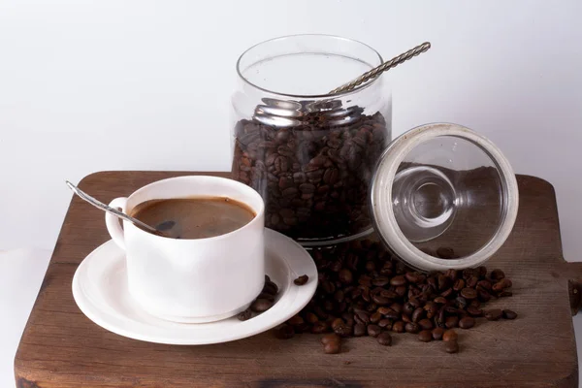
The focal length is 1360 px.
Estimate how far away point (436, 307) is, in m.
0.864
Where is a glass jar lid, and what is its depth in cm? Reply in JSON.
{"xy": [443, 197], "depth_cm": 93.5}
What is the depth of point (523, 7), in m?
1.065
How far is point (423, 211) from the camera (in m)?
0.931
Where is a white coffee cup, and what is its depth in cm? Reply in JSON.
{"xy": [192, 261], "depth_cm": 80.9}
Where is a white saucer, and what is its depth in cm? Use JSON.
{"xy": [143, 326], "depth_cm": 81.6}
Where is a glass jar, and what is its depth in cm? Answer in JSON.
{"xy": [309, 134], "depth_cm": 88.5}
